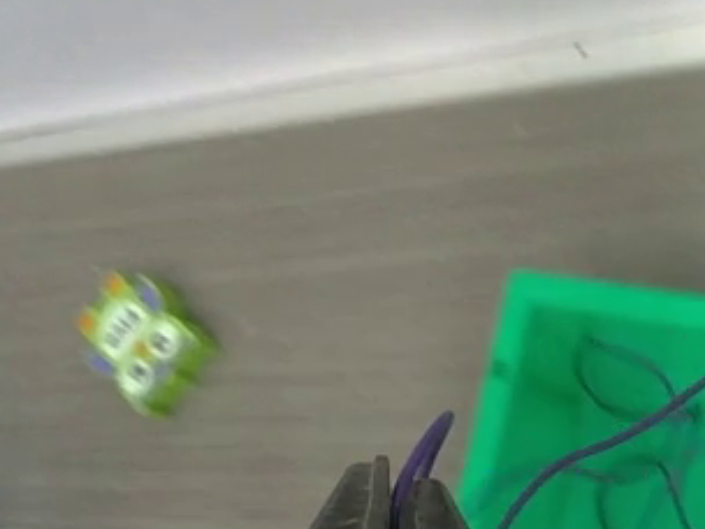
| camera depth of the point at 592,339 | 35.6 centimetres |
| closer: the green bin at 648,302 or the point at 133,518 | The green bin at 648,302 |
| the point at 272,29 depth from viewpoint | 48.6 centimetres |
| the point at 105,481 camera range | 51.2 centimetres |
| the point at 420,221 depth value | 46.7 centimetres |
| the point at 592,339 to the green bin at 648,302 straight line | 3.7 centimetres |
